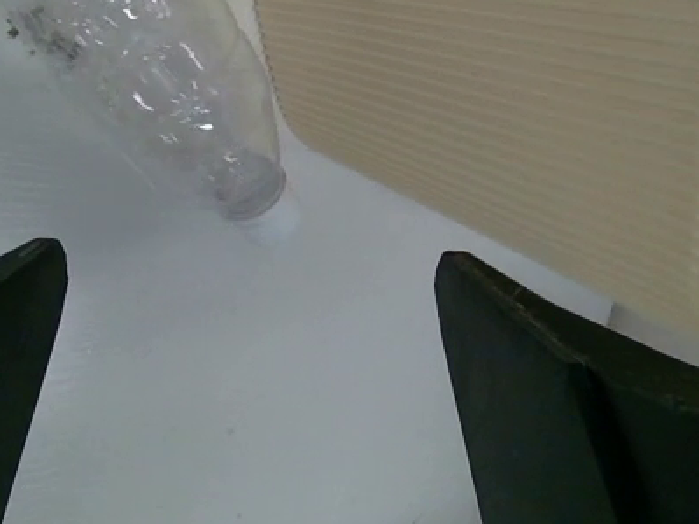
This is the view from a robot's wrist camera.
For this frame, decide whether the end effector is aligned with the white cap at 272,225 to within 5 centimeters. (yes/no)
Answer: No
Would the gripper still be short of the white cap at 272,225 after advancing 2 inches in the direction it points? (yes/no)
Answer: Yes
